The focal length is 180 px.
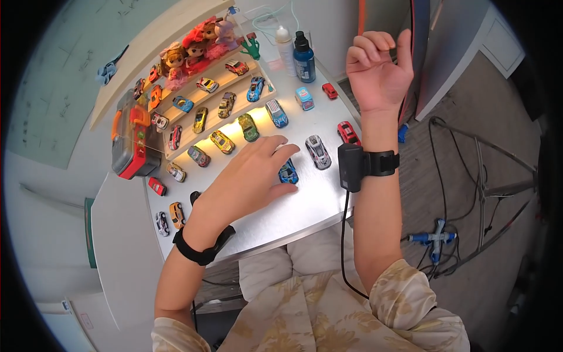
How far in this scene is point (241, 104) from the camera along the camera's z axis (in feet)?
1.257

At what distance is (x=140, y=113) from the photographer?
37.0cm

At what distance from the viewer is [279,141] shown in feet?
0.960

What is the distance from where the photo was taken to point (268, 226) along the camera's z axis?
13.41 inches

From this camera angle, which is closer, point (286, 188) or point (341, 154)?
point (341, 154)

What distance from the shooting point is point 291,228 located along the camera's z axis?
12.82 inches

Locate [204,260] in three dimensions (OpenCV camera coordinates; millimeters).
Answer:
(-109, 126, 228)

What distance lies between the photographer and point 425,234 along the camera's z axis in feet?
2.650

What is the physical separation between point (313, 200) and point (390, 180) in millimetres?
147

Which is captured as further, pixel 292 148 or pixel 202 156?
pixel 202 156

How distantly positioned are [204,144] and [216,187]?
22.0 centimetres

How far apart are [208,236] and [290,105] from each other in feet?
0.999

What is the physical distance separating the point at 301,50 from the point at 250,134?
0.199 meters

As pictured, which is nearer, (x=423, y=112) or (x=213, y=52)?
(x=213, y=52)

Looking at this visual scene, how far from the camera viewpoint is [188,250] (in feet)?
0.710

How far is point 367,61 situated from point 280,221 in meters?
0.306

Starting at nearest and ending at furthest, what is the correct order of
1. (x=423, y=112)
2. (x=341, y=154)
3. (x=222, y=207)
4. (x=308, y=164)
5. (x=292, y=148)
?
(x=222, y=207) < (x=341, y=154) < (x=292, y=148) < (x=308, y=164) < (x=423, y=112)

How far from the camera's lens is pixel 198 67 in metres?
0.320

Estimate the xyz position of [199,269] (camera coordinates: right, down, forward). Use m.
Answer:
(-0.120, 0.143, 0.227)

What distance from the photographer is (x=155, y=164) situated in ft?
1.315

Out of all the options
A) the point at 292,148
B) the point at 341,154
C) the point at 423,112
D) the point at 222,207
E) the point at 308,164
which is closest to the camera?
the point at 222,207

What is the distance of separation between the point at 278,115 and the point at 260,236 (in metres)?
0.242

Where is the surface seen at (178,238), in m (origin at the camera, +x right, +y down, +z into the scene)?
(-0.143, 0.090, 0.217)
